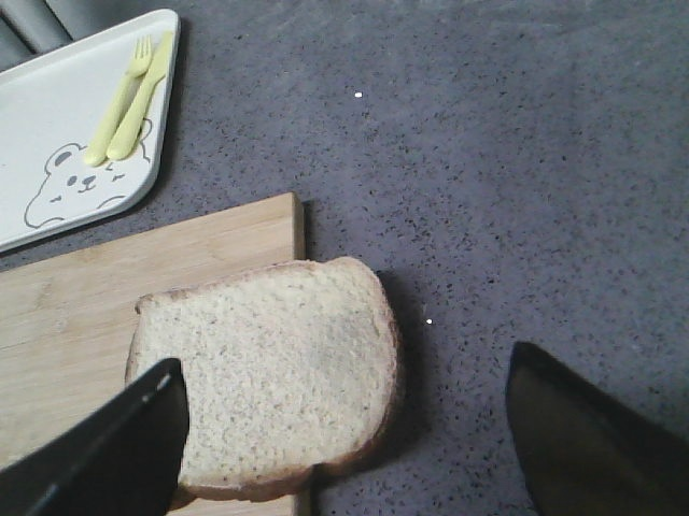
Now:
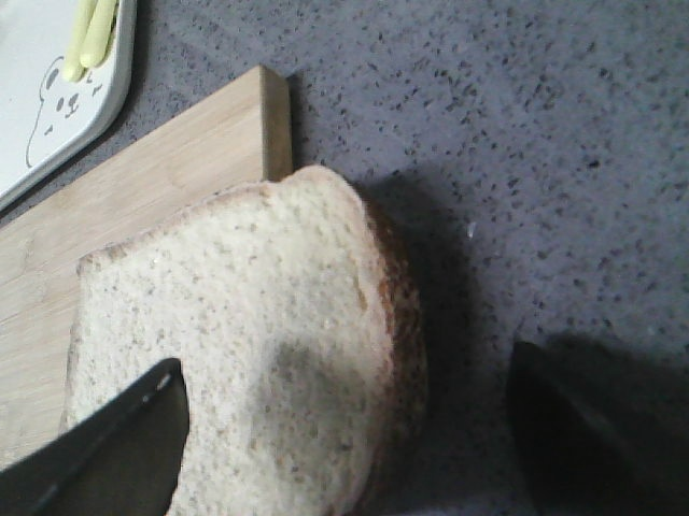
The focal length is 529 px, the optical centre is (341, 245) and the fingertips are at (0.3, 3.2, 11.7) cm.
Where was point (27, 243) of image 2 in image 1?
[42, 286]
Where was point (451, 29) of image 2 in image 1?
[416, 198]
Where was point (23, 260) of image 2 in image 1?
[36, 299]
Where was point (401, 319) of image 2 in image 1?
[399, 342]
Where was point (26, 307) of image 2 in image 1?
[40, 337]
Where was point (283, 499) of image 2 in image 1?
[324, 439]
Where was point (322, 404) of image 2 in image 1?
[351, 386]
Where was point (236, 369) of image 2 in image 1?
[288, 368]
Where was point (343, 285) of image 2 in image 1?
[366, 322]
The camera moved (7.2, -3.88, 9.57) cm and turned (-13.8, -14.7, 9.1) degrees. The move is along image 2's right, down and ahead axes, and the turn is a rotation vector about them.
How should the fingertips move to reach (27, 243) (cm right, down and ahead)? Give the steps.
Same point in image 1: (42, 286)
Lens distortion: small
With the camera's turn undone = (42, 286) rotated by (13.8, 14.7, -9.1) degrees = (201, 192)
Shift in x = 201 - 27 = 174 px
Pixels from centre = 201 - 341 = -140 px
Depth = (focal length · move right - pixels from centre · move ahead) / shift = (529 · 7.2 - (-140) · 9.57) / 174 = (3808.8 - (-1339.8)) / 174 = 5148.6 / 174 = 29.6 cm
Right of the camera ≈ -17.4 cm
Down from the camera ≈ -0.1 cm
From the fingertips = (right, down, depth) - fingertips = (-17.4, -0.1, 29.6) - (0.3, 3.2, 11.7) = (-17.7, -3.3, 17.9) cm
Between the fingers? no
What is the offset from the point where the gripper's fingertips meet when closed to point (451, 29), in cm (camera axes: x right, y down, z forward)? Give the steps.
Same point in image 1: (416, 198)
Lens distortion: small
With the camera's turn undone = (416, 198) rotated by (13.8, 14.7, -9.1) degrees = (551, 30)
Shift in x = 551 - 451 = 100 px
Pixels from centre = 551 - 341 = 210 px
Depth = (focal length · move right - pixels from centre · move ahead) / shift = (529 · 7.2 - 210 · 9.57) / 100 = (3808.8 - 2009.7) / 100 = 1799.1 / 100 = 18.0 cm
Right of the camera = (x - centre x) · depth / focal length = (451 - 341) · 18.0 / 529 = 3.7 cm
Down from the camera = (y - centre y) · depth / focal length = (29 - 245) · 18.0 / 529 = -7.3 cm
From the fingertips = (right, down, depth) - fingertips = (3.7, -7.3, 18.0) - (0.3, 3.2, 11.7) = (3.4, -10.5, 6.3) cm
Between the fingers? no
